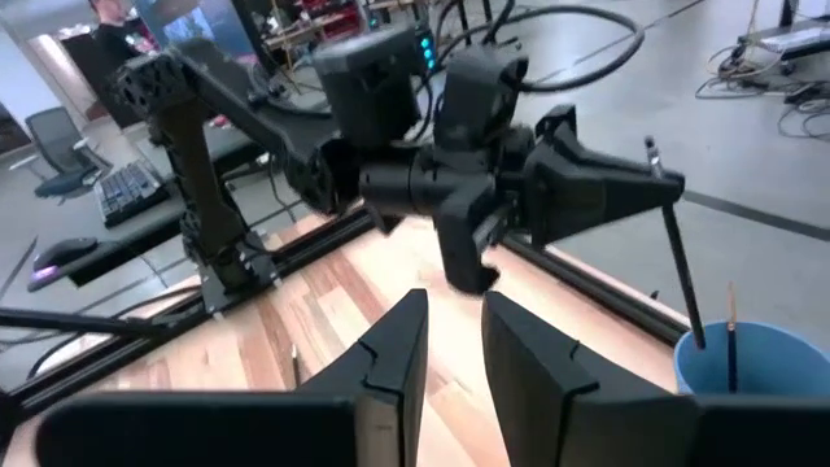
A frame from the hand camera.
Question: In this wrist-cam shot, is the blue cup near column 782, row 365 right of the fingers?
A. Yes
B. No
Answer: A. Yes

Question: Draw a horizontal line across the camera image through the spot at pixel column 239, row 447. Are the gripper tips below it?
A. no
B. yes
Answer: A. no

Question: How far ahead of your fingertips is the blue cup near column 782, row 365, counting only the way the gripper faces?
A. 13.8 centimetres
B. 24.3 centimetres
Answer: A. 13.8 centimetres

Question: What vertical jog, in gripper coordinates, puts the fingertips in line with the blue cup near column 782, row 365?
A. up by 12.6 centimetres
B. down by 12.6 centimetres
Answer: B. down by 12.6 centimetres

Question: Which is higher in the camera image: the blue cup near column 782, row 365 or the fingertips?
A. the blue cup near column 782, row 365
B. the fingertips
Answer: B. the fingertips

